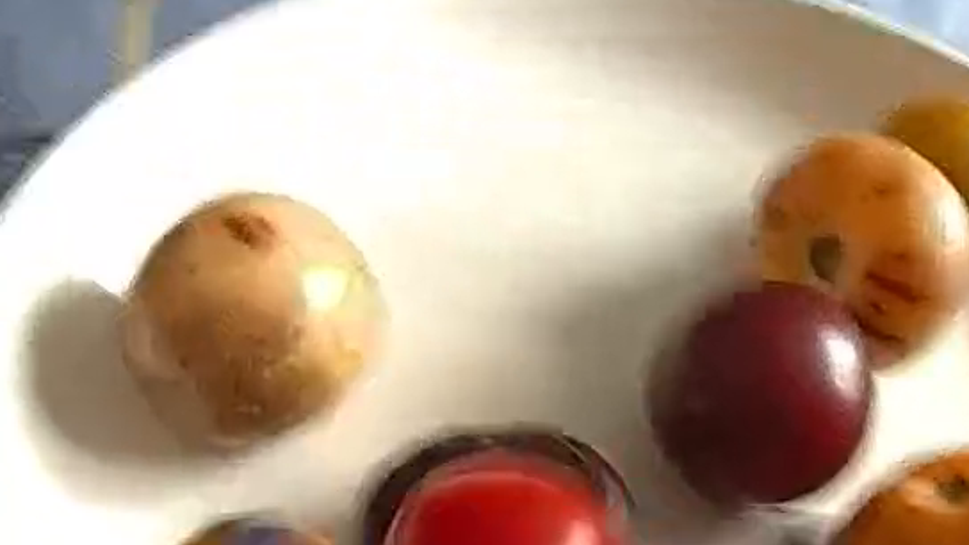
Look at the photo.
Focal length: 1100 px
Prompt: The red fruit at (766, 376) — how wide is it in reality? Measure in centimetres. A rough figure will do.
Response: 4cm

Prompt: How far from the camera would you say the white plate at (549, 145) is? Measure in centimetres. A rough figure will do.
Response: 25cm

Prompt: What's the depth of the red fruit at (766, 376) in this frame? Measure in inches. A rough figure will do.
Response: 7in

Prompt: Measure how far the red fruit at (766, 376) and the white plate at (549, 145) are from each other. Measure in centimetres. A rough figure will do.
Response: 10cm

